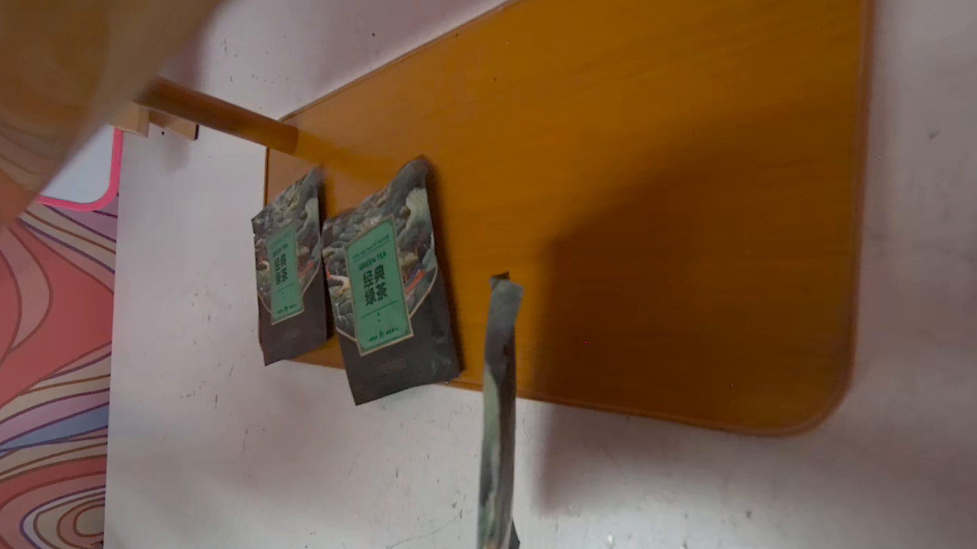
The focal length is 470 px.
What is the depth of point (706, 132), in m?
0.128
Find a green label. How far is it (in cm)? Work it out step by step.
Location: (369, 255)
Endpoints: (366, 232), (385, 345)
Size in the image = sqrt((385 - 366)**2 + (345 - 232)**2) = 115 px
True size ~ 4.9 cm
Distance = focal length * true size / size in the image = 470 * 4.9 / 115 = 20.0 cm
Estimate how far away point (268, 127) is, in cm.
25.9
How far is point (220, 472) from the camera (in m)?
0.352
